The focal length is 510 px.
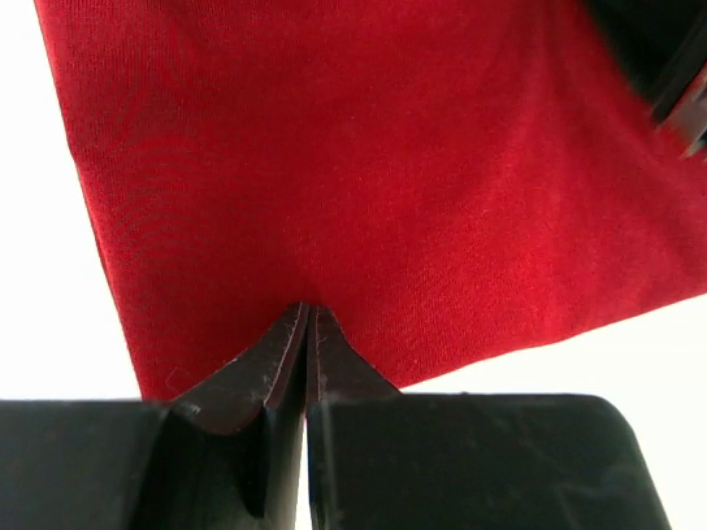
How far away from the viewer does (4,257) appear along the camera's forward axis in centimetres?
12.6

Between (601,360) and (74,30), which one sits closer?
(74,30)

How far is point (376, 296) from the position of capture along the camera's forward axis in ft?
0.492

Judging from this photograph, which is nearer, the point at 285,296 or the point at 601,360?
the point at 285,296

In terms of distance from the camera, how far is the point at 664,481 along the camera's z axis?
25.1 centimetres

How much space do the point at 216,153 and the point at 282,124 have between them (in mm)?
20

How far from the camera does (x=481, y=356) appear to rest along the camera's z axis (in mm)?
166

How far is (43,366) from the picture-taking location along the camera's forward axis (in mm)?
135

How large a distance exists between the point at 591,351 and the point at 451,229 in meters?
0.102

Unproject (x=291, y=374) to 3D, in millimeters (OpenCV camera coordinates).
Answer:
(-11, 20, 93)

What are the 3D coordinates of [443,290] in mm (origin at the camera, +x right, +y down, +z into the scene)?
(27, 8, 155)

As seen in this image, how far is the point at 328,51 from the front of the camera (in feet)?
0.445

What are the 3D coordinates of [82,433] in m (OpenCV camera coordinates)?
(-0.018, 0.011, 0.033)

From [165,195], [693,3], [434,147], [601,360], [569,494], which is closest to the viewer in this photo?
[569,494]

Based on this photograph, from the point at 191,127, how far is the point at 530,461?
0.119 m

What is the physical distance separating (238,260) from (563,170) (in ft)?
0.347

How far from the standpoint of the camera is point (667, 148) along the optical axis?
0.577ft

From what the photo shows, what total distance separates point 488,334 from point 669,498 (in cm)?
17.3

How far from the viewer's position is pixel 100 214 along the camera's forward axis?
12.7 cm

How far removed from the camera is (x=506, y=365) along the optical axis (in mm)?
196

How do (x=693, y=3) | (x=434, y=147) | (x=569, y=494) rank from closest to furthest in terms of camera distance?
(x=569, y=494) < (x=693, y=3) < (x=434, y=147)

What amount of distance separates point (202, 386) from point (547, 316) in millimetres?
124
